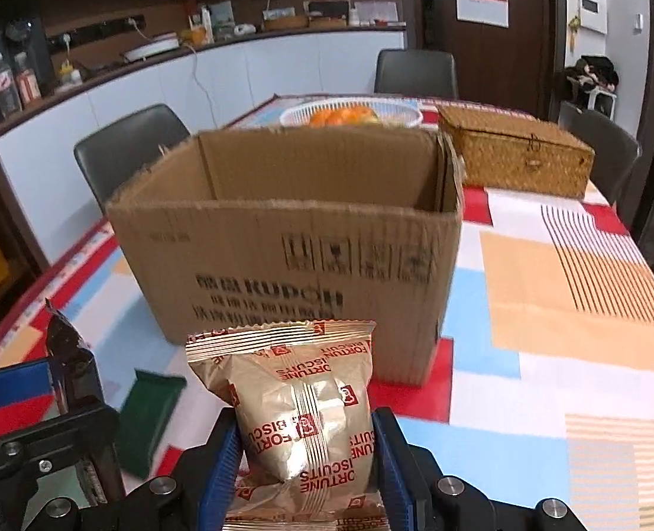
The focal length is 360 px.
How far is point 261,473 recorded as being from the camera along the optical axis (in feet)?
0.29

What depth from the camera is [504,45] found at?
1.84m

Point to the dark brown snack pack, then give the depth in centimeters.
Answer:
(66, 342), 12.4 centimeters

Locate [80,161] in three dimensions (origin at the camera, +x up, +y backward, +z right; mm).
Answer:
(291, -747, -613)

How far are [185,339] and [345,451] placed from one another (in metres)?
0.24

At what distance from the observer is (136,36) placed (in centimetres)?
148.7

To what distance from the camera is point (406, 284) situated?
0.20m

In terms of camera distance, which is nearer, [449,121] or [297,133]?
[297,133]

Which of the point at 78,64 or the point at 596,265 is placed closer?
the point at 596,265

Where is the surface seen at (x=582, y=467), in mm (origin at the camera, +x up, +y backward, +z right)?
(-140, -191, 195)

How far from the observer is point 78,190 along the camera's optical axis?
38.34 inches

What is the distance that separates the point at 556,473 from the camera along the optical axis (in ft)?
0.63

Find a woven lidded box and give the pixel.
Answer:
(516, 156)

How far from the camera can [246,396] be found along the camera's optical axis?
93 mm

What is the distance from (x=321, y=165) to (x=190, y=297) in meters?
0.16

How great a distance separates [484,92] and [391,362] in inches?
95.73

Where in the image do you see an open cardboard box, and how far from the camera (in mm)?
(294, 254), 207 mm

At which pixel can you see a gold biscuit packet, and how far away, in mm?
(300, 426), 91 mm

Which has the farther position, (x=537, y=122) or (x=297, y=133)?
(x=537, y=122)

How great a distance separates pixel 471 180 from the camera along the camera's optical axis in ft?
1.74

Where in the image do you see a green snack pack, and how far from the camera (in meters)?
(149, 414), 0.244 meters

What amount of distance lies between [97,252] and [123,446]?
0.35 meters
